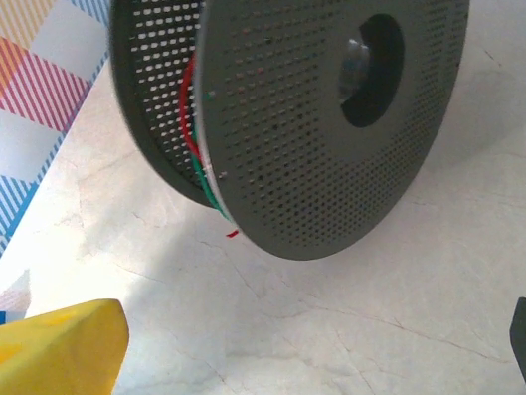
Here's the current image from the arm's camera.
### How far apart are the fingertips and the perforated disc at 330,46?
~4.2 in

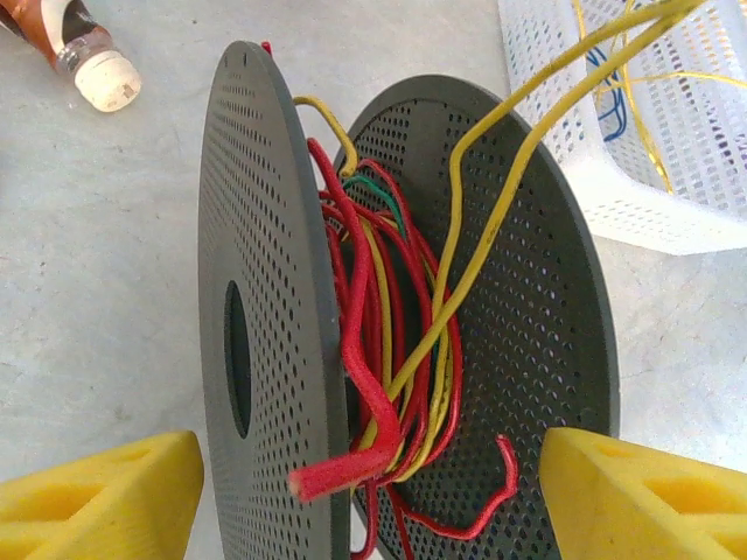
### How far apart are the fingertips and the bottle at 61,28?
~11.2 in

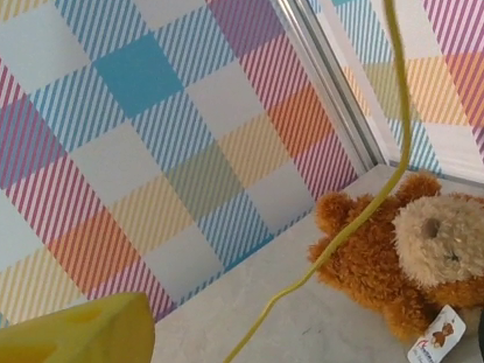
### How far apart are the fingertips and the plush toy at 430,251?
~10.9 in

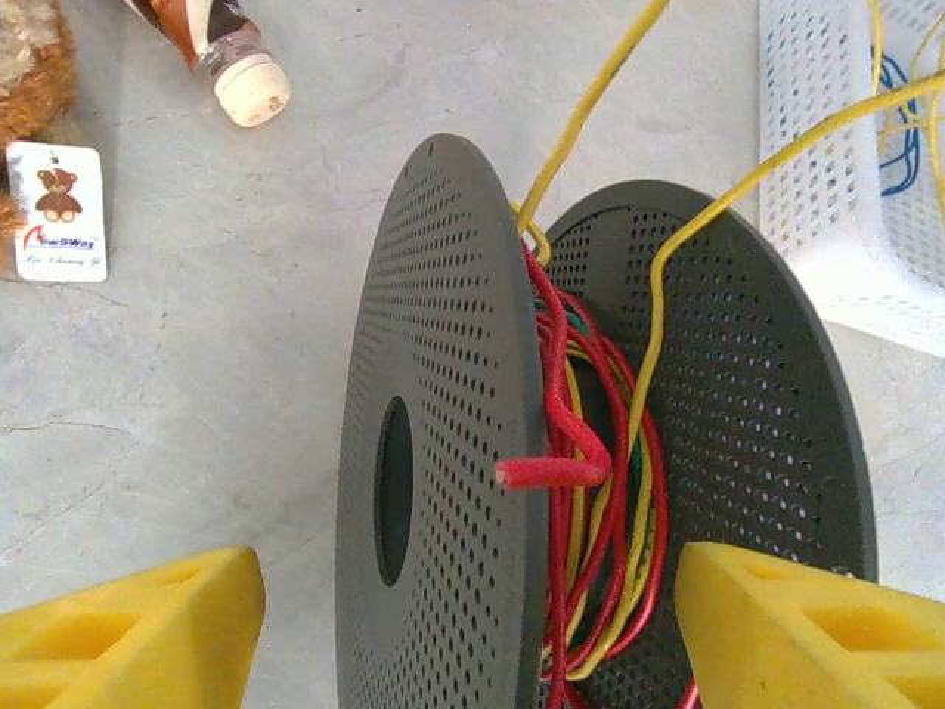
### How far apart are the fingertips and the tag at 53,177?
~9.6 in

